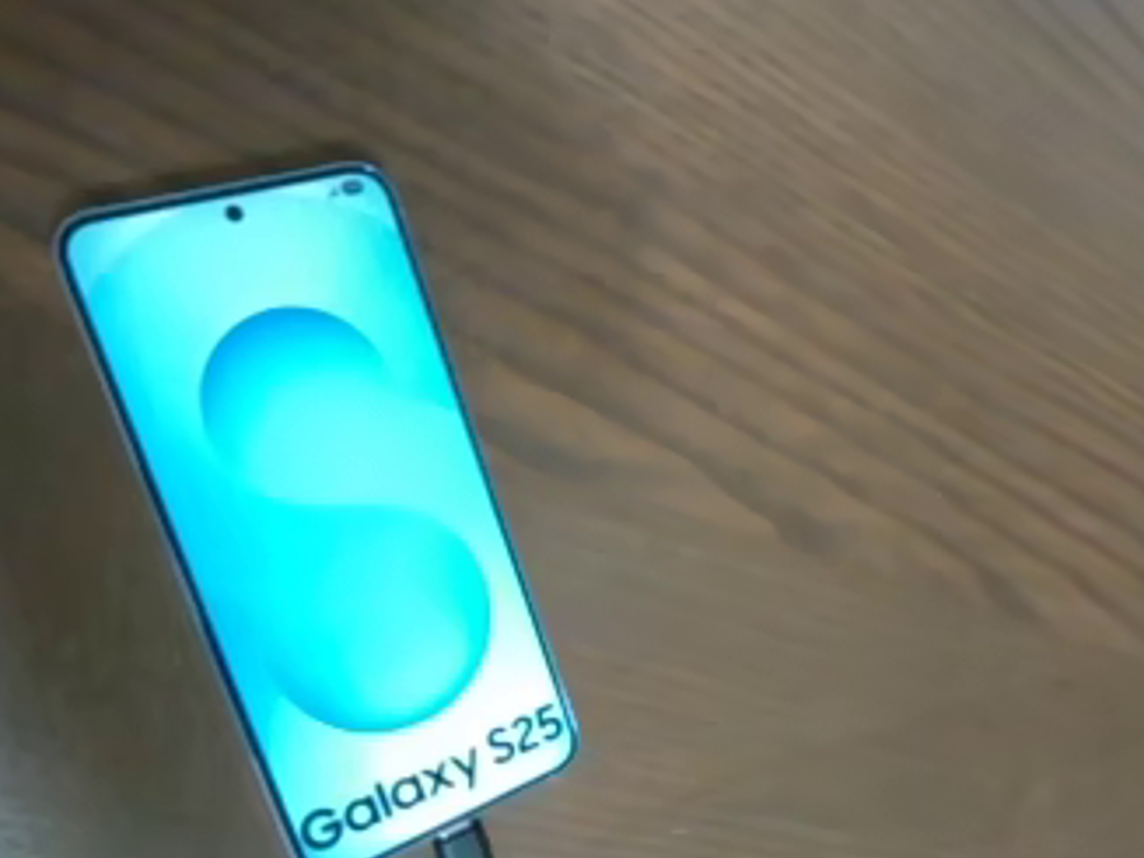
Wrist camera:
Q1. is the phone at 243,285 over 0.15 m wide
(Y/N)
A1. N

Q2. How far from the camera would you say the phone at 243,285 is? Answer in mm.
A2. About 235 mm

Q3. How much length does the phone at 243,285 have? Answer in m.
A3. About 0.144 m

